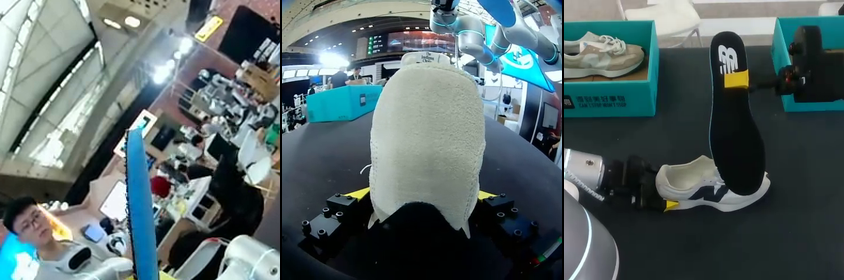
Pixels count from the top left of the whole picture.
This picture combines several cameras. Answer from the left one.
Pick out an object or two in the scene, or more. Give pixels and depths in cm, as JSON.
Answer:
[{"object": "insole", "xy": [137, 217], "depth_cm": 8.4}]

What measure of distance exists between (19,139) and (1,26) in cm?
328.8

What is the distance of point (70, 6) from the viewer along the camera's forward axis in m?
4.86

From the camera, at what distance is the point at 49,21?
15.198 feet

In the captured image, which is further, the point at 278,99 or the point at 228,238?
the point at 278,99

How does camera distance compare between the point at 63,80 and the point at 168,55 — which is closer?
the point at 63,80

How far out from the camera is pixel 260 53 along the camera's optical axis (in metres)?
5.41

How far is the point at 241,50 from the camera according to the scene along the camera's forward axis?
5.69 meters

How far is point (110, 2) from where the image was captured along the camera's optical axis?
19.713 ft

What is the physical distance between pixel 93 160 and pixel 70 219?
2.23m

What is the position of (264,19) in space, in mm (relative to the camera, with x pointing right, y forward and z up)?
(3389, 5105, 3698)

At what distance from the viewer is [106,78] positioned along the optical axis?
702.2cm

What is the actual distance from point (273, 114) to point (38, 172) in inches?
253.00

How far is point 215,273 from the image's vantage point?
4.173 ft

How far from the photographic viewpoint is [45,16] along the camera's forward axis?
173.71 inches

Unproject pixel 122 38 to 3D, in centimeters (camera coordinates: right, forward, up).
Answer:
(-56.1, 647.9, 316.2)

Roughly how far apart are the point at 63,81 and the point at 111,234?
474.2 cm

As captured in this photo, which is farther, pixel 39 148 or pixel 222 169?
pixel 39 148
